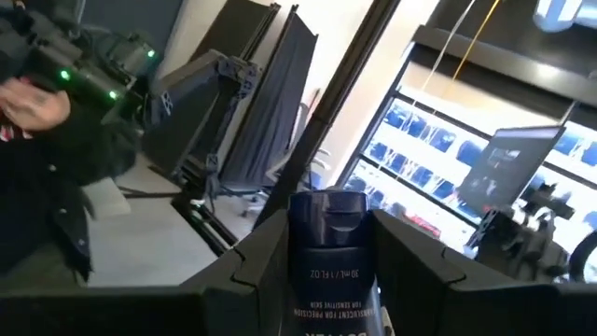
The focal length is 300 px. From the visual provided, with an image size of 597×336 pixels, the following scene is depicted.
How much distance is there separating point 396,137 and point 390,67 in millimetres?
772

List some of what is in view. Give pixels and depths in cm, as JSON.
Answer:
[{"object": "small dark blue bottle", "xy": [328, 257], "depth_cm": 9.4}]

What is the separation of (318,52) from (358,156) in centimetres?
129.5

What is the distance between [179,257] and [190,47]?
6.404 feet

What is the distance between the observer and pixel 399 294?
0.079 metres

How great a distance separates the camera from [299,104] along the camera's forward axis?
10.813 feet

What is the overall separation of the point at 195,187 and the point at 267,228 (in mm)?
746

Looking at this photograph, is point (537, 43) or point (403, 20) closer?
point (537, 43)

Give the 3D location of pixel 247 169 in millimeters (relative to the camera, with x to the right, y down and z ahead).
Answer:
(-596, 17, 3185)

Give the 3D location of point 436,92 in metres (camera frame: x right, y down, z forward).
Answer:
(1.372, -0.780, 3.135)

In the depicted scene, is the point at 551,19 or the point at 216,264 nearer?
the point at 216,264

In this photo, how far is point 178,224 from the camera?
2.216 meters

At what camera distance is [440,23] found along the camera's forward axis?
10.056 feet

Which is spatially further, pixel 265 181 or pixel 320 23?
pixel 265 181

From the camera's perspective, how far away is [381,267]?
0.090m

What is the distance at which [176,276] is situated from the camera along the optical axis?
175.1 cm

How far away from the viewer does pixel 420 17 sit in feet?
10.446

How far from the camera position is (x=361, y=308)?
0.304 ft
